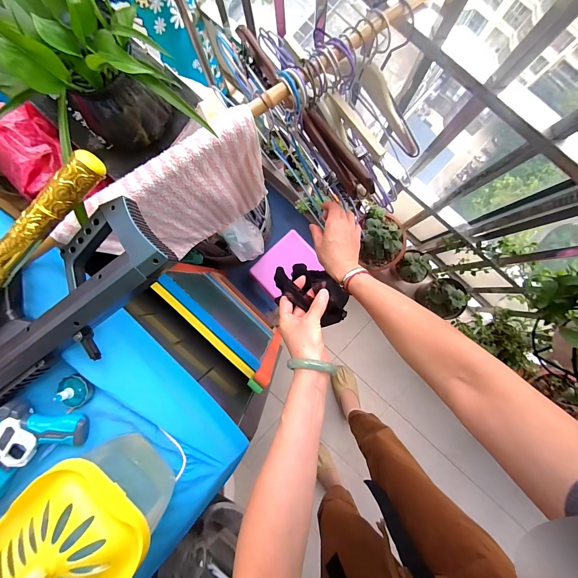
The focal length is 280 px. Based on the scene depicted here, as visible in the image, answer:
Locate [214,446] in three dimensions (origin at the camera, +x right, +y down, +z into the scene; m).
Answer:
(-0.099, 0.207, 0.373)

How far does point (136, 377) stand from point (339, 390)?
91.0 cm

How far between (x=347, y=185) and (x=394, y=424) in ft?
3.486

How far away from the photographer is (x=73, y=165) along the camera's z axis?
0.267 metres

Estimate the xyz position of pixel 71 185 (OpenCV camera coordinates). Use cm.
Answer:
(-21.0, -10.0, 27.2)

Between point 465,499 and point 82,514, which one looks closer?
point 82,514

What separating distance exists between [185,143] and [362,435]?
0.922 meters

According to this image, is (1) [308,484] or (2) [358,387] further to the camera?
(2) [358,387]

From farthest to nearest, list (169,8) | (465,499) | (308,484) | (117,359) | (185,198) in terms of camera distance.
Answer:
(465,499), (169,8), (185,198), (117,359), (308,484)

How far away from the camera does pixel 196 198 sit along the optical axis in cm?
45.2

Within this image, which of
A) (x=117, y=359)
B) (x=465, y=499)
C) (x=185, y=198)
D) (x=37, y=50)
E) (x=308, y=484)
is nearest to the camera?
(x=37, y=50)

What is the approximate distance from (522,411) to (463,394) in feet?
0.167

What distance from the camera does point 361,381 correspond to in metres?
1.162

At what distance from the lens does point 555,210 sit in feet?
1.558

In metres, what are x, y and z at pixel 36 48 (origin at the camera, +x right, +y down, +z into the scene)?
(-0.216, -0.205, 0.241)

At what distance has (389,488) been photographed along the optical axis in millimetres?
630

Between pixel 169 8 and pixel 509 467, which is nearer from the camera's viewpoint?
pixel 509 467

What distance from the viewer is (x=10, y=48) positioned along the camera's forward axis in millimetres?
233

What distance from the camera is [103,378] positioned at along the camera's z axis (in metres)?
0.345

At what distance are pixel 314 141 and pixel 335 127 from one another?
0.039 metres

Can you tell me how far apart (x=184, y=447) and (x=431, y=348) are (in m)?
0.325

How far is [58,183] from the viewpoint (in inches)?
10.51

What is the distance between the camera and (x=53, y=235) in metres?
0.345
